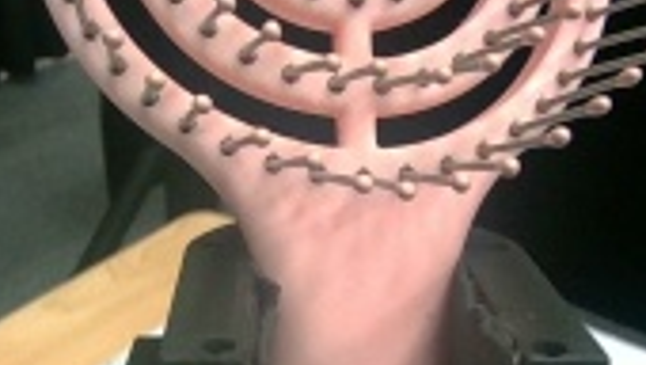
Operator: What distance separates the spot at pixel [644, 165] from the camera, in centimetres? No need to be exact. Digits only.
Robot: 53
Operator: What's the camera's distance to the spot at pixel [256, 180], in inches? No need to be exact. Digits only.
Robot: 3
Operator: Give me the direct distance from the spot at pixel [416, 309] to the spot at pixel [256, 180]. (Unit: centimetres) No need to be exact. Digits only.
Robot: 2
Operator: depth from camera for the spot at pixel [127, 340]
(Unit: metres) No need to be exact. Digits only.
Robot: 0.48
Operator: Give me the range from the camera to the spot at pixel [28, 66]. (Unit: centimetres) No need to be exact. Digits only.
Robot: 255
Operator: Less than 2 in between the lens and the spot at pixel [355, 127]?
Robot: no
